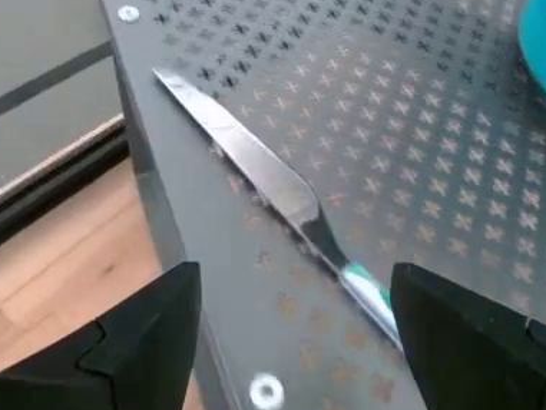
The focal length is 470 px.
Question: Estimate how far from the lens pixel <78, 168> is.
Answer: About 31.9 cm.

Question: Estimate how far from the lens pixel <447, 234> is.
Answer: About 15.8 cm.

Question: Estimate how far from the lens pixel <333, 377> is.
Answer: About 12.7 cm.

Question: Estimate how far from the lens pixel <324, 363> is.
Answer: About 12.9 cm.

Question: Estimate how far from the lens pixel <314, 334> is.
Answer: About 13.3 cm.

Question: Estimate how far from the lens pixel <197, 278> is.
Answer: About 10.1 cm.

